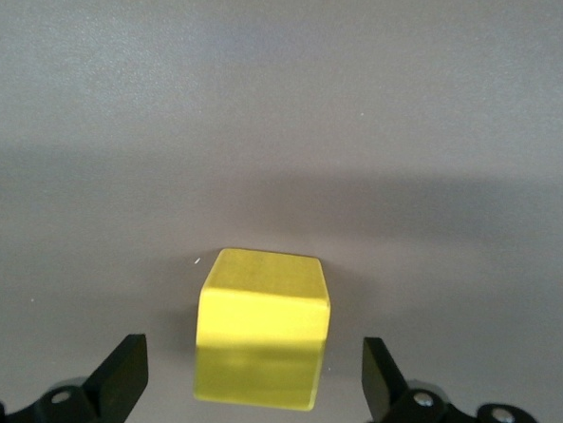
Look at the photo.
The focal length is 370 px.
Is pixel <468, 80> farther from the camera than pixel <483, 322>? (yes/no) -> no
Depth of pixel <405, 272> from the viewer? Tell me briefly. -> About 18.6 cm.
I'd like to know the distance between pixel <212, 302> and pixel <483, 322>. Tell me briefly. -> Looks like 14.5 cm.
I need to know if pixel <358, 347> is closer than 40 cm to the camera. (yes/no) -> yes
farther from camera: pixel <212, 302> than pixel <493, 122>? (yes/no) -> no
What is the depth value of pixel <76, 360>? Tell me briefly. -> Close to 19.9 cm.
